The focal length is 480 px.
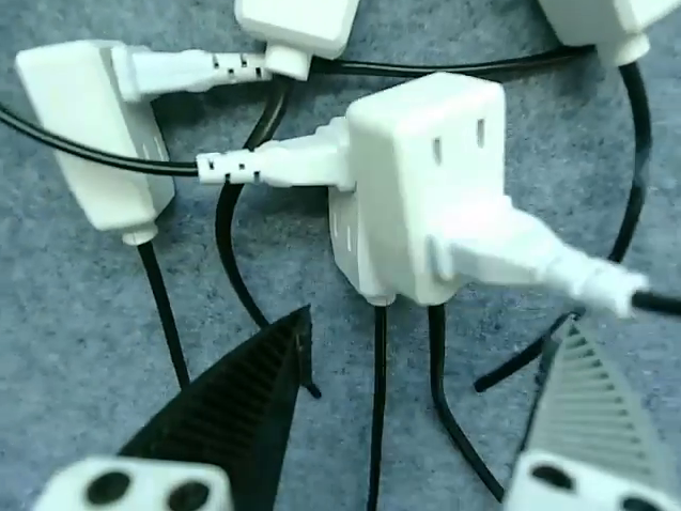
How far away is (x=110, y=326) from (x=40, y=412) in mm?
56

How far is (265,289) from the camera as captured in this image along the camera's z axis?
0.165 m

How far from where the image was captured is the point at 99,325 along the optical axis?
6.88 inches

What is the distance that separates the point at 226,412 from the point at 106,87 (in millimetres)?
80

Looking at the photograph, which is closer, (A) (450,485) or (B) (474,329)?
(B) (474,329)

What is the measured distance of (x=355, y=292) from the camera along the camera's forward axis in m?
0.164

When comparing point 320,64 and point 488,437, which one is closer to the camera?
point 320,64

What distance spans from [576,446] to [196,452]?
0.064m

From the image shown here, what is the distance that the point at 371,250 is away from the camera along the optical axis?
123 millimetres

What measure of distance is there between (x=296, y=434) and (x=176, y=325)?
0.211 ft

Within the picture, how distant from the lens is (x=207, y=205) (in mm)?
154

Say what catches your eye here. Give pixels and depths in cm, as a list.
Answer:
- white outlet cube (418, 192): 9.9 cm
- loose white plug block (89, 133): 11.7 cm

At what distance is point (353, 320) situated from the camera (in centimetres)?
16.8

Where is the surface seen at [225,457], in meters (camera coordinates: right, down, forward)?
(-0.020, 0.034, 0.083)

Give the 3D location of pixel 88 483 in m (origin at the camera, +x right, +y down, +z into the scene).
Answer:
(-0.037, 0.034, 0.071)

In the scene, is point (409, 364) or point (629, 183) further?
point (409, 364)

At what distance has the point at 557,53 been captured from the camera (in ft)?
0.420

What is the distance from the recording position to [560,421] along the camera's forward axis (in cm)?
8.5
